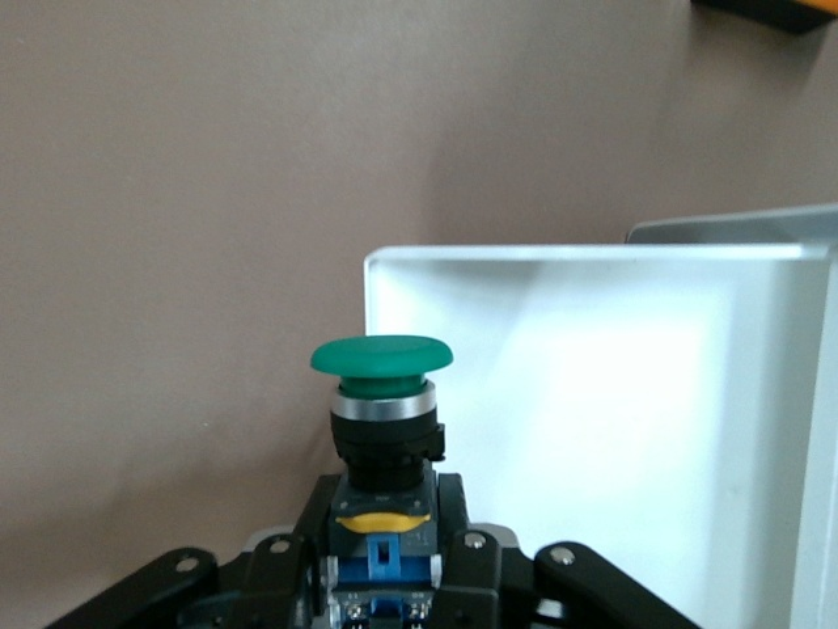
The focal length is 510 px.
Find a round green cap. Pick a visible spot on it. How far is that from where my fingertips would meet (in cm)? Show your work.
Where the fingertips would meet: at (388, 501), depth ≈ 16.4 cm
Round green cap: at (380, 367), depth ≈ 12.2 cm
Forward = object depth - fingertip depth = 12.2 - 16.4 = -4.2 cm
Right of the fingertips ≈ 0.1 cm
Down from the fingertips ≈ -4.8 cm
Straight-line distance = √(forward² + right² + down²) = √((-4.2)² + 0.1² + (-4.8)²) = 6.4 cm
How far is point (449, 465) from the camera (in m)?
0.254
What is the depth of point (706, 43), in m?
0.300
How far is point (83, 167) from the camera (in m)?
0.292
